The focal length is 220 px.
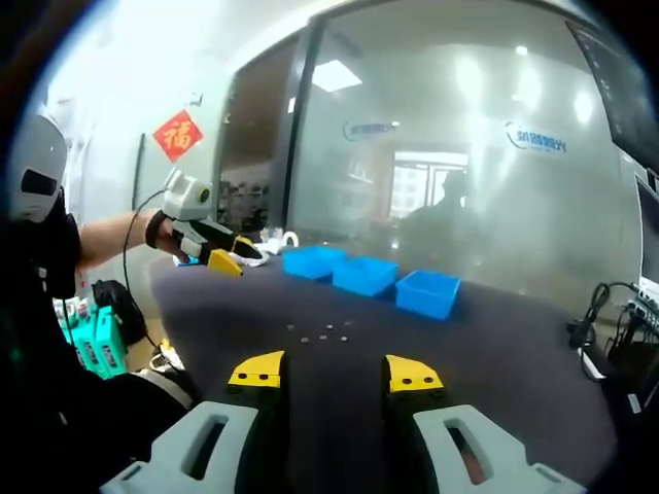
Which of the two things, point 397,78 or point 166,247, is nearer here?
point 166,247

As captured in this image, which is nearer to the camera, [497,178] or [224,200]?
[497,178]

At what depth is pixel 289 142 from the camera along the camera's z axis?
949 millimetres

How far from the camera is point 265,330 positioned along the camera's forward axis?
0.965 ft

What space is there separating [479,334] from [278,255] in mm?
671

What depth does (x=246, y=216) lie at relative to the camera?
4.587ft

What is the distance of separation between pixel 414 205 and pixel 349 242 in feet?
0.99

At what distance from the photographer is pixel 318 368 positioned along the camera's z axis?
0.23 m

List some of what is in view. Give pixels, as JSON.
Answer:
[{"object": "bins", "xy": [371, 274]}]

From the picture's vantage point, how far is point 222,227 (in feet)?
1.10

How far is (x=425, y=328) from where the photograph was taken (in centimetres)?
34.0

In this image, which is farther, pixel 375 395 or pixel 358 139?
pixel 358 139

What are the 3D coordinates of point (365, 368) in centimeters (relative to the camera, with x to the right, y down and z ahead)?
(3.0, 13.7, 23.5)

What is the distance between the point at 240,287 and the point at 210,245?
20.4cm

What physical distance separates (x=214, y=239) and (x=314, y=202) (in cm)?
68.8

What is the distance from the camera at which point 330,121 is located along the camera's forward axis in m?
0.86

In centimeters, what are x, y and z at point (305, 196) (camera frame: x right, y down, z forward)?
(-16.3, -27.4, 98.8)

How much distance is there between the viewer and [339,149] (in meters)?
0.85
